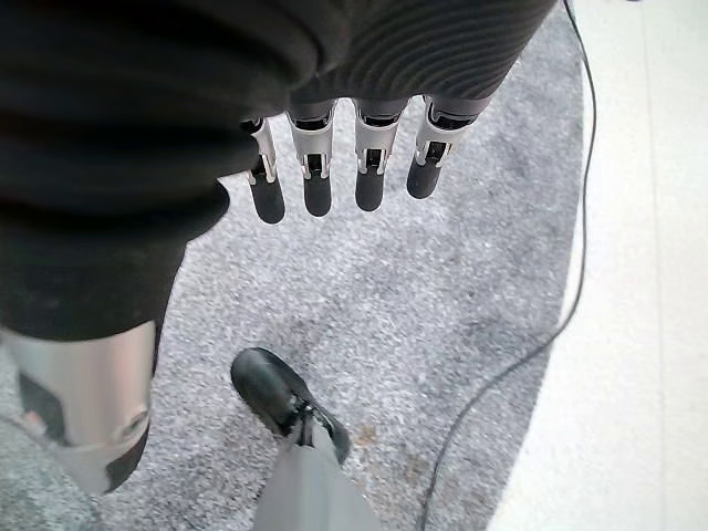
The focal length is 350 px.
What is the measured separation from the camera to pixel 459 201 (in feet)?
2.034

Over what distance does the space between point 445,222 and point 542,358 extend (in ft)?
0.890

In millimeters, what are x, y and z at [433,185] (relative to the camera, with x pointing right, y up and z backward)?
(50, 52, -183)

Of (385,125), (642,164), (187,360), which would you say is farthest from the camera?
(642,164)

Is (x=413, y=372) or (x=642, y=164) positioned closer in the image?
(x=413, y=372)

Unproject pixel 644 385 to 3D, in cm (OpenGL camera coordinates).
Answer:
(50.8, -16.7, -57.9)

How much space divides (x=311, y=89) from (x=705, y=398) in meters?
0.843

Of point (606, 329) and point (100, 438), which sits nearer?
point (100, 438)

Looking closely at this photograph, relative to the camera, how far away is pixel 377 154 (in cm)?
16.9

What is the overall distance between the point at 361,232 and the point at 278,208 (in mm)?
408

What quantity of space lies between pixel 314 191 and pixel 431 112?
0.070 metres

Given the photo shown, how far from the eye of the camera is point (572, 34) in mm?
778

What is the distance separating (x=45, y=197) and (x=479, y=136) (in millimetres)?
745

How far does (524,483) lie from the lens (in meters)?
0.510

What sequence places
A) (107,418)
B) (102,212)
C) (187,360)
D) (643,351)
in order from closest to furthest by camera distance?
(102,212)
(107,418)
(187,360)
(643,351)

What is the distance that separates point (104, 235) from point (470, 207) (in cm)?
64.7

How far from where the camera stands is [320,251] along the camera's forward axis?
553 millimetres

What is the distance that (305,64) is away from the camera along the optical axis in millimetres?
62

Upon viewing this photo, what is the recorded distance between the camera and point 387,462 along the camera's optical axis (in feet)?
1.605

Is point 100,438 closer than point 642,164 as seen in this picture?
Yes

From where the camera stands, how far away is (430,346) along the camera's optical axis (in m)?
0.543

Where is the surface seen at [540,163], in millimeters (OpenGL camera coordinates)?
(387, 233, -671)

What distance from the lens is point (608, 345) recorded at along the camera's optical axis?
589 mm
